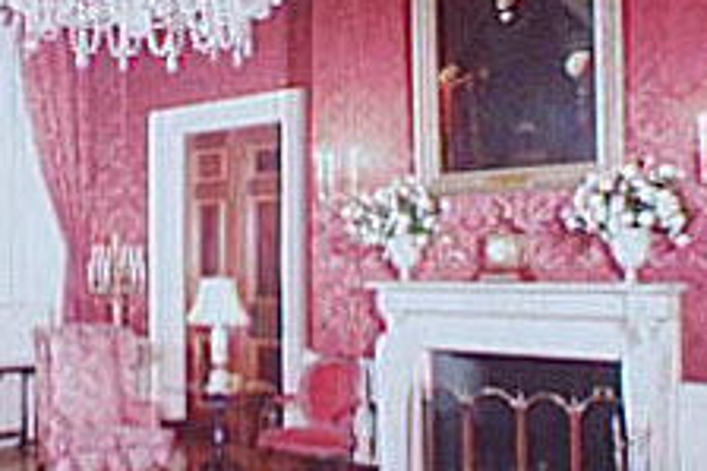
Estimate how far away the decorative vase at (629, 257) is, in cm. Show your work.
Edge pixels: (629, 226), (629, 282)
Real size ≈ 27.9 cm
Size in the image = 282 - 226 = 56 px
Focal length ≈ 1040 px
Distance from the camera = focal length × real size / size in the image = 1040 × 27.9 / 56 = 518.1 cm
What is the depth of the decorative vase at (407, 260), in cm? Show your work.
Edge pixels: (404, 233), (404, 281)
Real size ≈ 28.9 cm
Size in the image = 281 - 233 = 48 px
Distance from the camera = focal length × real size / size in the image = 1040 × 28.9 / 48 = 626.2 cm
